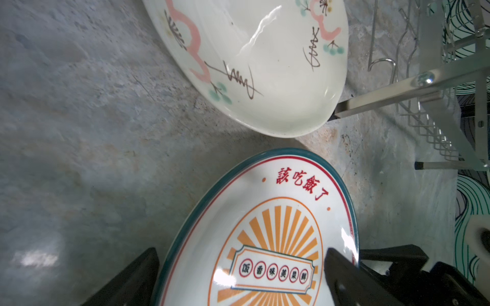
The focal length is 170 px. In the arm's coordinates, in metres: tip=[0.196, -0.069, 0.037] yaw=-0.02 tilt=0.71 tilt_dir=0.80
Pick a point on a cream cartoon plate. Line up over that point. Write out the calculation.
Cream cartoon plate: pixel (259, 232)
Going straight down, the gripper lands at: (222, 240)
Error right in the picture: about 0.033 m
Error up in the picture: about -0.002 m
Picture right, in the arm's axes = (cos(yaw), sin(yaw)) = (cos(-0.02), sin(-0.02)) = (1.000, -0.020)
Picture up, in the arm's axes = (-sin(yaw), cos(yaw)) = (0.020, 1.000)
Move = error right * picture right + error up * picture up = 0.033 * (1.000, -0.020) + (-0.002) * (0.020, 1.000) = (0.033, -0.003) m
New position = tip + move = (0.196, -0.069) + (0.033, -0.003) = (0.229, -0.072) m
Length of the move = sqrt(0.033^2 + (-0.003)^2) = 0.033 m
Lined up already (within 0.02 m)? 0.033 >= 0.02, so no
